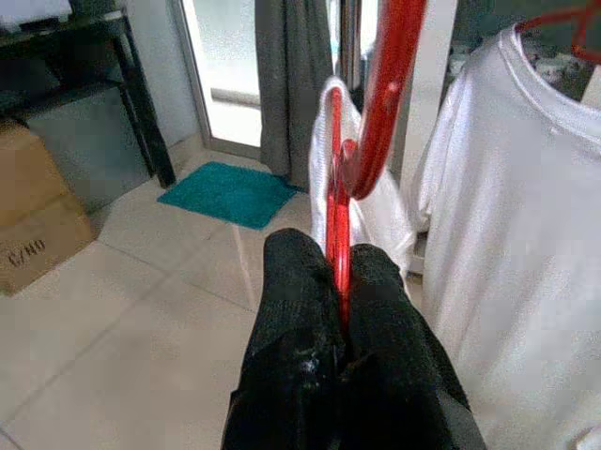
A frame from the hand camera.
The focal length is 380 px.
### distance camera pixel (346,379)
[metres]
0.063 metres

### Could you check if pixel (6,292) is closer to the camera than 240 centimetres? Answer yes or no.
yes

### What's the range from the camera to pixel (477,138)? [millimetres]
409 millimetres

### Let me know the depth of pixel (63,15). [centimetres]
106.3 centimetres

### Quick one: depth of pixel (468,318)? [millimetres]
469 millimetres

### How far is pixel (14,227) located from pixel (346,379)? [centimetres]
134.9 centimetres

